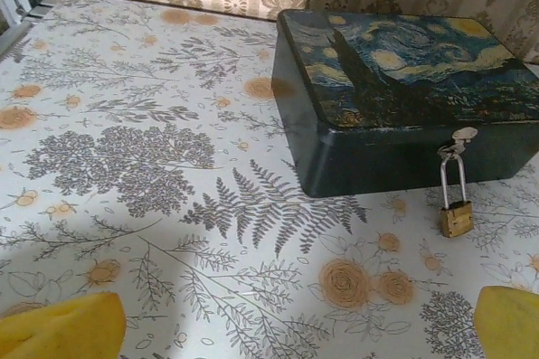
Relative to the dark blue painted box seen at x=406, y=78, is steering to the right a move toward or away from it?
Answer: toward
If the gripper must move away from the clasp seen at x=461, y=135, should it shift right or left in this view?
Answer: left
